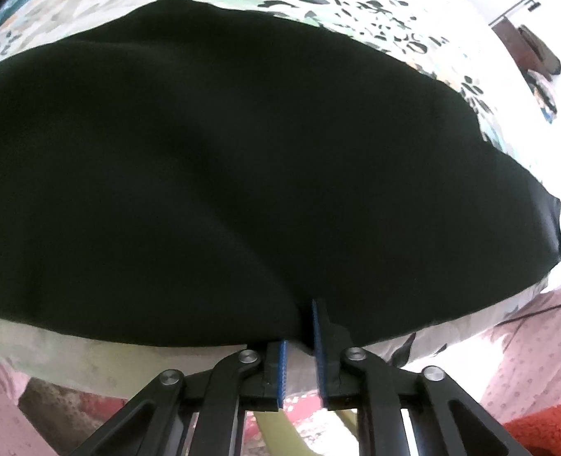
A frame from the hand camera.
point [309, 70] depth from viewpoint	14.3 centimetres.
point [216, 342] observed depth	10.0 centimetres.
camera range to point [89, 277]	9.4 centimetres.
